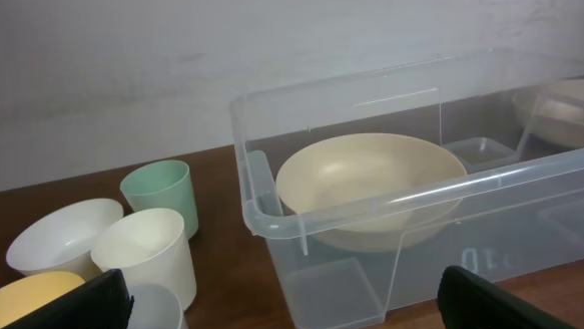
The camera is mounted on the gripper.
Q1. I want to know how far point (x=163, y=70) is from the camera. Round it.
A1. 56 cm.

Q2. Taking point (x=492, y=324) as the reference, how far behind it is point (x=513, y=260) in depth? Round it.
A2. 20 cm.

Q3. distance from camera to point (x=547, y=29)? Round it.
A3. 65 cm.

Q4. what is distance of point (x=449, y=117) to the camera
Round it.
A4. 48 cm.

